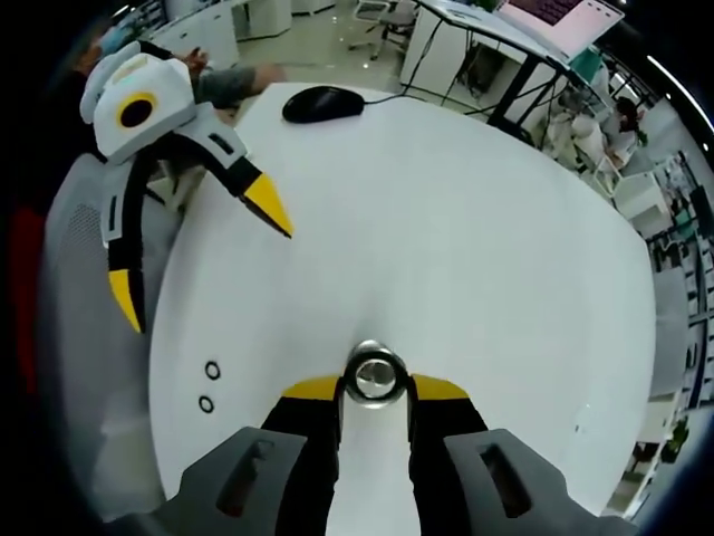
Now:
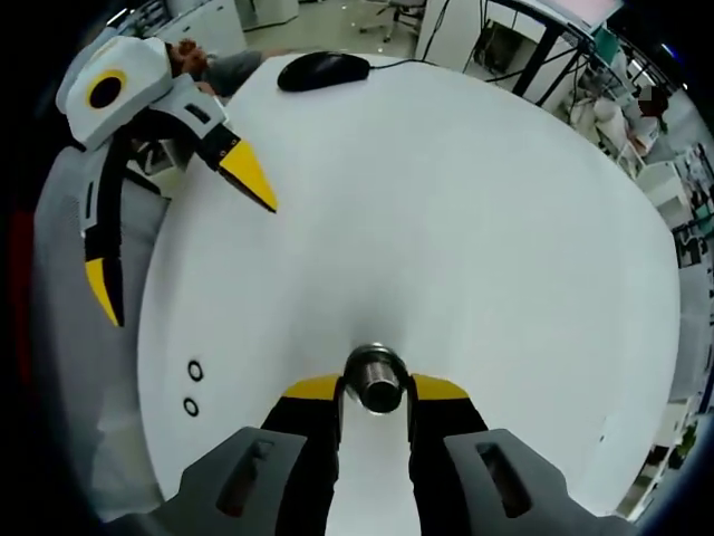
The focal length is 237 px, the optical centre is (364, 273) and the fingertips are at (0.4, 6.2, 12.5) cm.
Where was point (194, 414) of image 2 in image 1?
[209, 411]
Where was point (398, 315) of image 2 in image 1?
[394, 322]
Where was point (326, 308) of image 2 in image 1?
[330, 316]
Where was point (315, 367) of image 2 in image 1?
[316, 368]
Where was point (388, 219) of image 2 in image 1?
[382, 242]
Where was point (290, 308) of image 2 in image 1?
[298, 316]
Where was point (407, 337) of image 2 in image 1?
[401, 340]
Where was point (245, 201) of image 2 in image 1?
[263, 226]
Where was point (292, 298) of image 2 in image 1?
[301, 307]
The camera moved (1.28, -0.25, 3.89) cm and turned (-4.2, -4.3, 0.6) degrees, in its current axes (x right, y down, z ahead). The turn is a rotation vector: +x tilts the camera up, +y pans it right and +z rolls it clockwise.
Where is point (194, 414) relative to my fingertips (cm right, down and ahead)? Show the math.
In image 1: (209, 411)
Lens distortion: too large to triangulate
Depth by eye ≈ 14.3 cm
Right of the camera ≈ -15.3 cm
Down from the camera ≈ 12.8 cm
From the fingertips = (right, down, depth) - fingertips = (-15.3, 12.8, 14.3) - (0.4, 6.2, 12.5) = (-15.7, 6.6, 1.8) cm
Would the fingertips close on that exact spot? no
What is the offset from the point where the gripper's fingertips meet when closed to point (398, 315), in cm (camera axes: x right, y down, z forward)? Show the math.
In image 1: (394, 322)
Lens distortion: too large to triangulate
Depth by eye ≈ 16.6 cm
Right of the camera = (x - centre x) * depth / focal length = (398 - 364) * 16.6 / 237 = 2.4 cm
Down from the camera = (y - centre y) * depth / focal length = (315 - 273) * 16.6 / 237 = 2.9 cm
From the fingertips = (right, down, depth) - fingertips = (2.4, 2.9, 16.6) - (0.4, 6.2, 12.5) = (2.0, -3.3, 4.1) cm
Would the fingertips close on that exact spot? no
